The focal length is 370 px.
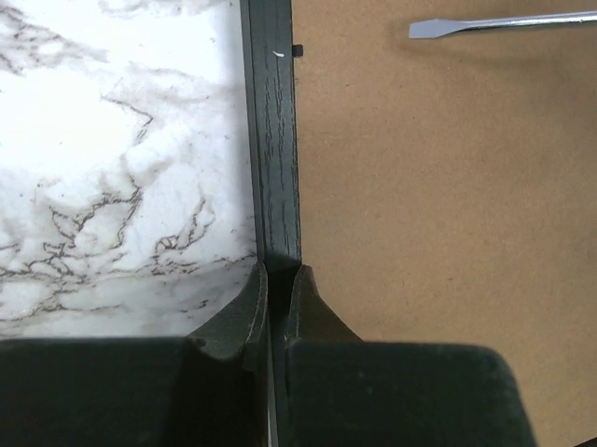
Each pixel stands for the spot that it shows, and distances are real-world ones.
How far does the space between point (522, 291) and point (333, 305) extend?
0.368ft

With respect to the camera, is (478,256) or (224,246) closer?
(224,246)

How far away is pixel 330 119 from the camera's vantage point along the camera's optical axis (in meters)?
0.15

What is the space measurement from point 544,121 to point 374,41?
0.337 ft

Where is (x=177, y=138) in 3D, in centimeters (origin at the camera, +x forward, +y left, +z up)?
(13.6, 4.6, 3.4)

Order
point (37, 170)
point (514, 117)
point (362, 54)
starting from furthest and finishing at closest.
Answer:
1. point (514, 117)
2. point (362, 54)
3. point (37, 170)

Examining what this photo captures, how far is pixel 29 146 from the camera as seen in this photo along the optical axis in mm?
122

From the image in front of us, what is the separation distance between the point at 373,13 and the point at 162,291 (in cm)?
14.0

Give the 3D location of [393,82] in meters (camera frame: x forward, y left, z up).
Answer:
(0.154, -0.039, 0.062)

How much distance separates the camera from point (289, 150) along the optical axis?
0.456 ft

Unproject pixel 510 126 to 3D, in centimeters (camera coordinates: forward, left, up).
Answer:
(17.8, -10.3, 5.0)

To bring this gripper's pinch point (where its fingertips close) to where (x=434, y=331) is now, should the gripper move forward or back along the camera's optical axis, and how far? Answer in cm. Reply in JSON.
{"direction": "forward", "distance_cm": 3.3}

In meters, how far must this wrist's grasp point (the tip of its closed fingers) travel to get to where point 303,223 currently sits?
0.02

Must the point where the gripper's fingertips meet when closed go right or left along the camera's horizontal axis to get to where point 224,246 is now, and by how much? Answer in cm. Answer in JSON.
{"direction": "left", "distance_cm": 2.5}

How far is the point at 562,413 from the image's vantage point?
22.8cm

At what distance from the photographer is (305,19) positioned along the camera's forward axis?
13.8 cm

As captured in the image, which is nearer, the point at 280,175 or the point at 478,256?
the point at 280,175

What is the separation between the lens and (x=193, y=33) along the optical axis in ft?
0.43

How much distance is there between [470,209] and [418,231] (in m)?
0.03

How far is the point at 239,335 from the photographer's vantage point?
80 millimetres

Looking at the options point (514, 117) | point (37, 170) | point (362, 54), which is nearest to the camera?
point (37, 170)

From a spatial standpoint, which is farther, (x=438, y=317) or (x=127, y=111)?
(x=438, y=317)

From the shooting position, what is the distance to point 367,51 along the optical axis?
14.8 cm

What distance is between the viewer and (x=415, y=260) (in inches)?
6.76

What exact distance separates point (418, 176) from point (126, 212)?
12.3 cm

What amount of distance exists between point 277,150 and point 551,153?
149 millimetres

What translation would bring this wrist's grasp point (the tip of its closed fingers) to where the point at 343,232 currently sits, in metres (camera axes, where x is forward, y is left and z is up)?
(0.009, -0.025, 0.017)
